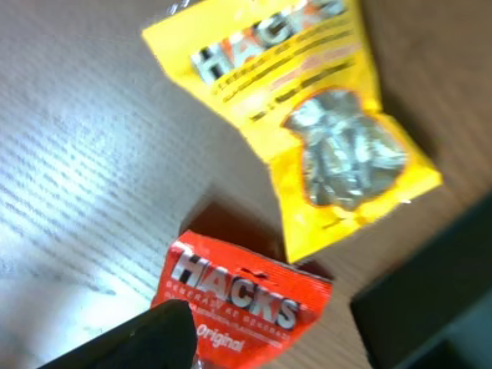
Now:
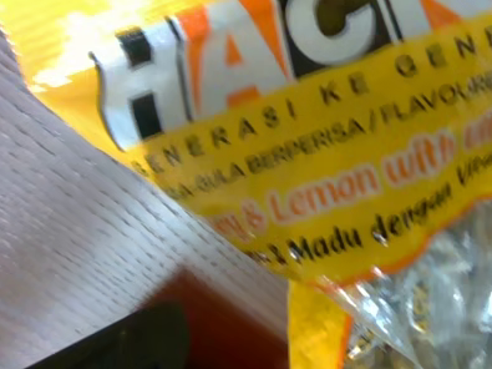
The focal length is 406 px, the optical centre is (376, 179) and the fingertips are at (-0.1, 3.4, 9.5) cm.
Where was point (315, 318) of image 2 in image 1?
[286, 169]
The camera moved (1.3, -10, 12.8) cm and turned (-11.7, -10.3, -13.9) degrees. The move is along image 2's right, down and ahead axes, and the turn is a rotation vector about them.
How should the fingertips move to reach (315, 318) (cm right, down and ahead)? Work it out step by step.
Same point in image 1: (286, 169)
Lens distortion: small
Corrected for the turn = (286, 169) rotated by (11.7, 10.3, 13.9) degrees = (374, 73)
Disparity in y = 73 - 318 = -245 px
Pixels from centre = 73 - 179 = -106 px
Depth = (focal length * move down - pixels from centre * move ahead) / disparity = (406 * (-10) - (-106) * 12.8) / (-245) = (-4060 - (-1356.8)) / (-245) = -2703.2 / (-245) = 11.0 cm
Right of the camera = (x - centre x) * depth / focal length = (315 - 376) * 11.0 / 406 = -1.7 cm
Down from the camera = (y - centre y) * depth / focal length = (318 - 179) * 11.0 / 406 = 3.8 cm
Offset = (right, down, depth) - fingertips = (-1.7, 3.8, 11.0) - (-0.1, 3.4, 9.5) = (-1.6, 0.4, 1.5) cm
Between the fingers? maybe
